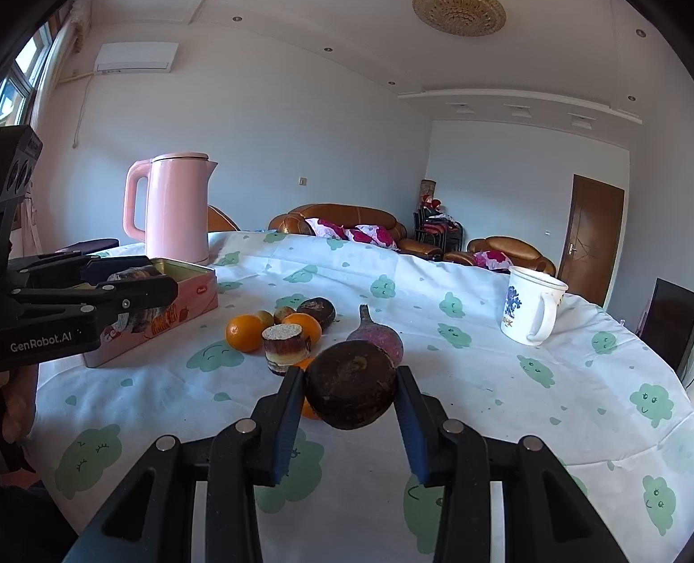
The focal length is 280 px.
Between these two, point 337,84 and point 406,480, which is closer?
point 406,480

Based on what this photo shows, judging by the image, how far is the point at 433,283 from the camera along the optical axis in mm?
459

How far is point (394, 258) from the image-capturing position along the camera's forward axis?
50.1 centimetres

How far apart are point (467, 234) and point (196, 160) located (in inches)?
170.15

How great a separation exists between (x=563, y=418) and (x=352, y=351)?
0.741 feet

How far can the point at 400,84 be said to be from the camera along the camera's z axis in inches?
126.28

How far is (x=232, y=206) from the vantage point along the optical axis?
8.233 feet

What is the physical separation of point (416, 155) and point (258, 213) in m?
2.96

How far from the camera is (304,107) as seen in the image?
2.69 m

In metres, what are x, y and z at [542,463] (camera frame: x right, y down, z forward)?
(0.053, 0.048, 0.047)

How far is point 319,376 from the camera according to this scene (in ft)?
0.34

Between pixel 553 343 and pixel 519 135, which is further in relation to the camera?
pixel 519 135

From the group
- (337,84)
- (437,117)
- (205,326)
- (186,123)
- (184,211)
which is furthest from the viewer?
(437,117)

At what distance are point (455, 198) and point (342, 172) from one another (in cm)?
203.5

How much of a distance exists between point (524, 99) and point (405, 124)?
1978 mm

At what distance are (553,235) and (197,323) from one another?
4332mm

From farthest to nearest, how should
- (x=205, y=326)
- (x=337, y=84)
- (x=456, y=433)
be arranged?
(x=337, y=84)
(x=205, y=326)
(x=456, y=433)

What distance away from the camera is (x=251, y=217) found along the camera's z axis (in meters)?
2.68

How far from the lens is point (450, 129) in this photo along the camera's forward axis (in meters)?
4.03

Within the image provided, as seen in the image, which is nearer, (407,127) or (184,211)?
(184,211)

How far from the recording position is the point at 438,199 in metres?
4.37

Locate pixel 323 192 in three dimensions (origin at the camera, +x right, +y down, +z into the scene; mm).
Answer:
(-288, -1083, 3212)

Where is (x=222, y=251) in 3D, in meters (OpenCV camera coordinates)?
(-0.268, -0.067, 0.550)
